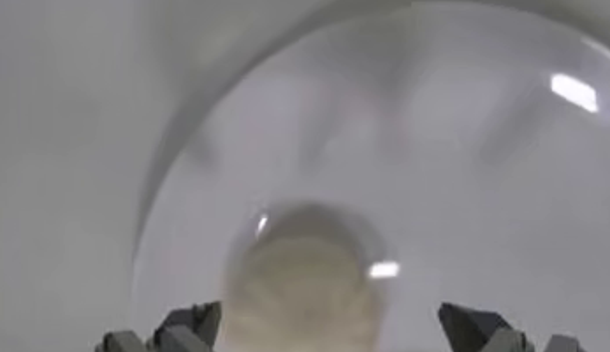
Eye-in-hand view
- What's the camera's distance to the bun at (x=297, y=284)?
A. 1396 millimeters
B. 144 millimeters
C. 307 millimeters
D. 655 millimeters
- C.
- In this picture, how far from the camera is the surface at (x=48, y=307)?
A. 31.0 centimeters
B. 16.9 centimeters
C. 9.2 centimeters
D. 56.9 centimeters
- A.
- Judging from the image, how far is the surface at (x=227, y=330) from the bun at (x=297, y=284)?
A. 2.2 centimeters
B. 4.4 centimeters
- B.
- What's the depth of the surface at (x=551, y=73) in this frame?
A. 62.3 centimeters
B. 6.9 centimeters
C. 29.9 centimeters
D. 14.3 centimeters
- C.
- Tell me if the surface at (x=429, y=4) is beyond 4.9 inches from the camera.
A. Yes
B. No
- A.
